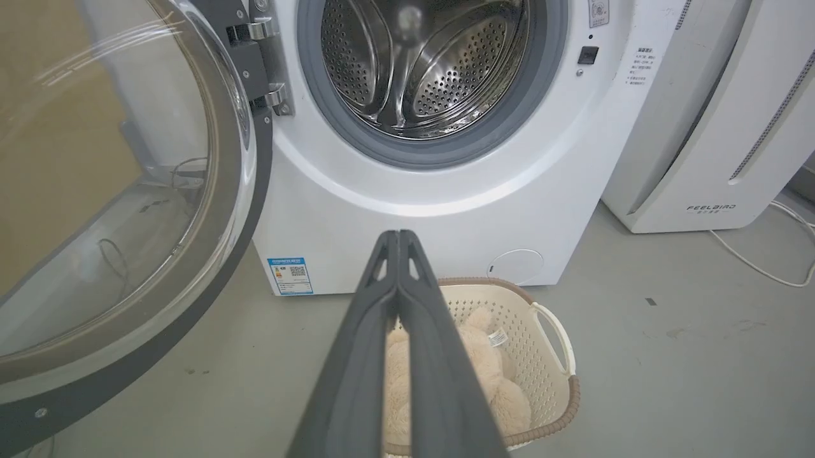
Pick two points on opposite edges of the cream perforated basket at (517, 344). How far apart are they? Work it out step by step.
Actual span ≈ 23.0 cm
Opposite edges: (490, 278), (554, 432)
Span in pixels = sqrt((554 - 490)^2 + (432 - 278)^2) = 167 px
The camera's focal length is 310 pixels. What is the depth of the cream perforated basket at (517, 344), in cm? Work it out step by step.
Distance = focal length * actual span / span in pixels = 310 * 23.0 / 167 = 42.7 cm
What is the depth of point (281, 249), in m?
0.565
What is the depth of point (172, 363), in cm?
56.8
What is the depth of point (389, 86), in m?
0.760
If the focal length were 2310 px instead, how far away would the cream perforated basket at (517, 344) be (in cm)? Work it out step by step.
Distance = focal length * actual span / span in pixels = 2310 * 23.0 / 167 = 318.1 cm
